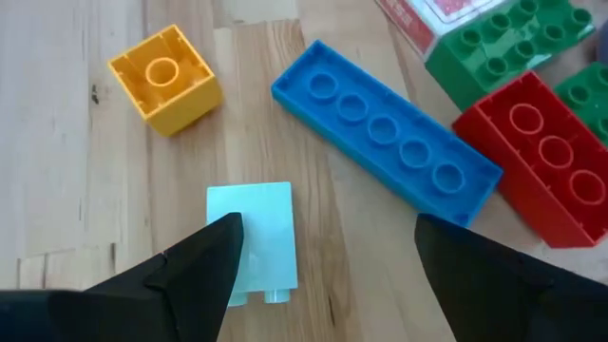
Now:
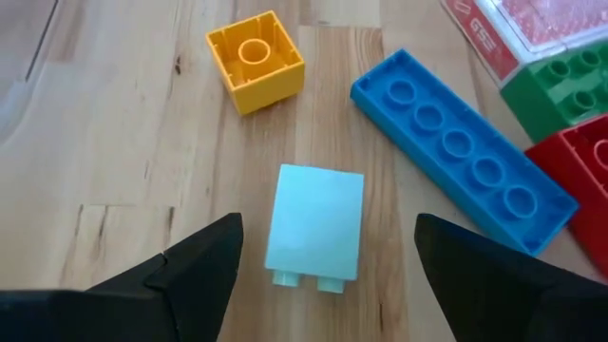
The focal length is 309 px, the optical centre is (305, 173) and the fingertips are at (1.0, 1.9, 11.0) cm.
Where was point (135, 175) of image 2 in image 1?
[69, 218]
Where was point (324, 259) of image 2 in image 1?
[266, 274]
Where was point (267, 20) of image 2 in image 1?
[170, 36]
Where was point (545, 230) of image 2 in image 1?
[473, 202]
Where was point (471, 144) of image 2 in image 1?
[396, 128]
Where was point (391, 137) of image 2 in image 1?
[321, 133]
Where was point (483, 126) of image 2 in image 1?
[406, 108]
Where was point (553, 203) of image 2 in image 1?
[479, 174]
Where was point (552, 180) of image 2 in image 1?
[475, 151]
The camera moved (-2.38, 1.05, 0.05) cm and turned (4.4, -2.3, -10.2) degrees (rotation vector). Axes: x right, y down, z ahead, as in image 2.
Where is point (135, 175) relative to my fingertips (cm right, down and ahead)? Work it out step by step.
In image 1: (69, 218)
Lens distortion: small
With the camera's turn undone = (69, 218) rotated by (-4.4, 2.3, 10.2) degrees = (80, 200)
Disparity in x = 80 - 135 = -55 px
Pixels from centre = 80 - 305 = -225 px
Depth = (focal length · move right - pixels from centre · move ahead) / disparity = (309 · (-2.38) - (-225) · 0.05) / (-55) = (-735.42 - (-11.25)) / (-55) = -724.17 / (-55) = 13.2 cm
Right of the camera = (x - centre x) · depth / focal length = (135 - 305) · 13.2 / 309 = -7.3 cm
Down from the camera = (y - centre y) · depth / focal length = (175 - 173) · 13.2 / 309 = 0.1 cm
Offset = (right, down, depth) - fingertips = (-7.3, 0.1, 13.2) - (1.0, 1.9, 11.0) = (-8.3, -1.8, 2.2) cm
Would the fingertips close on that exact spot? no
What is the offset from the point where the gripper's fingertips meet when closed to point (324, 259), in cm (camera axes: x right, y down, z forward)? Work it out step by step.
In image 1: (266, 274)
Lens distortion: small
With the camera's turn undone = (266, 274) rotated by (-4.4, 2.3, 10.2) degrees = (258, 293)
Disparity in x = 258 - 324 = -66 px
Pixels from centre = 258 - 305 = -47 px
Depth = (focal length · move right - pixels from centre · move ahead) / disparity = (309 · (-2.38) - (-47) · 0.05) / (-66) = (-735.42 - (-2.35)) / (-66) = -733.07 / (-66) = 11.1 cm
Right of the camera = (x - centre x) · depth / focal length = (324 - 305) · 11.1 / 309 = 0.7 cm
Down from the camera = (y - centre y) · depth / focal length = (259 - 173) · 11.1 / 309 = 3.1 cm
Offset = (right, down, depth) - fingertips = (0.7, 3.1, 11.1) - (1.0, 1.9, 11.0) = (-0.3, 1.2, 0.1) cm
Would the fingertips close on that exact spot? maybe
